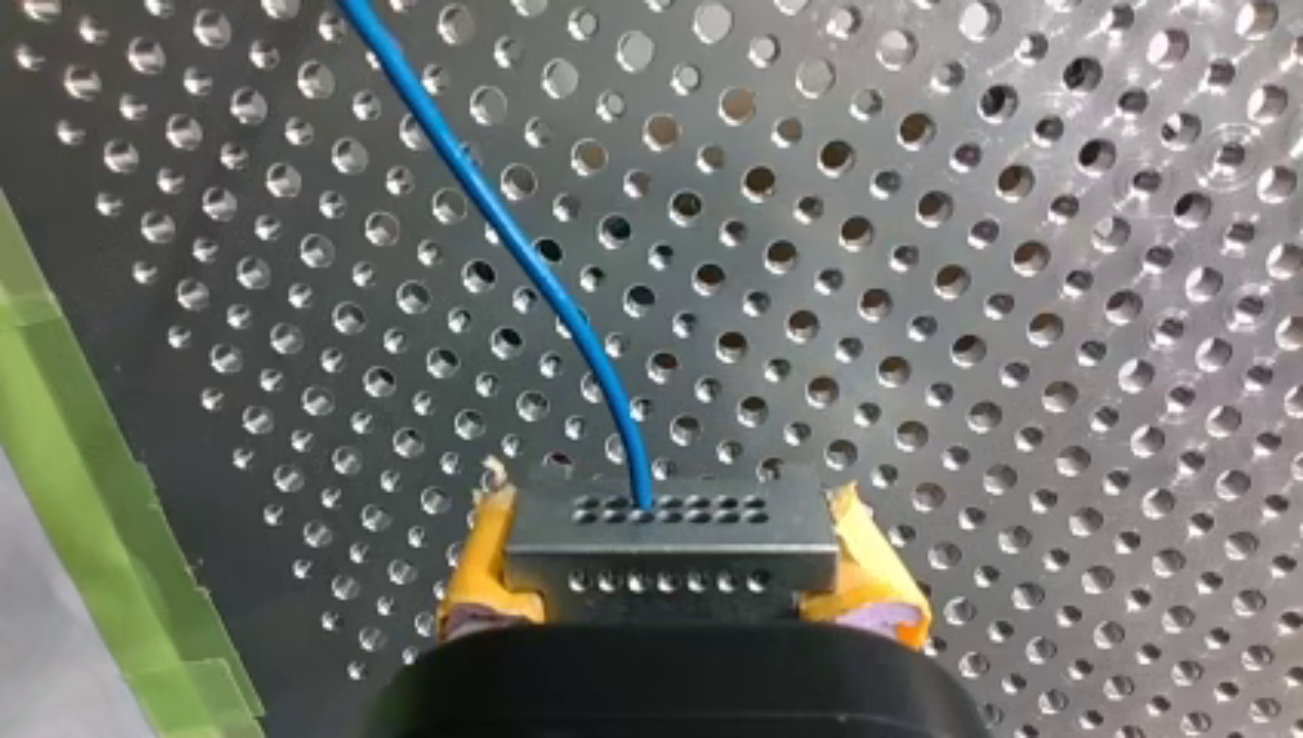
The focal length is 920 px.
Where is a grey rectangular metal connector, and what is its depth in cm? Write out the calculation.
Position in the image: (711, 558)
Edge pixels: (508, 552), (833, 544)
Apparent size = √((833 - 508)² + (552 - 544)²) = 325 px
Actual size ≈ 3.9 cm
Distance = focal length × actual size / apparent size = 920 × 3.9 / 325 = 11.0 cm
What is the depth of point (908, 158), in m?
0.23
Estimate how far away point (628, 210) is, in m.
0.24
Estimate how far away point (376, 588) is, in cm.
29.3
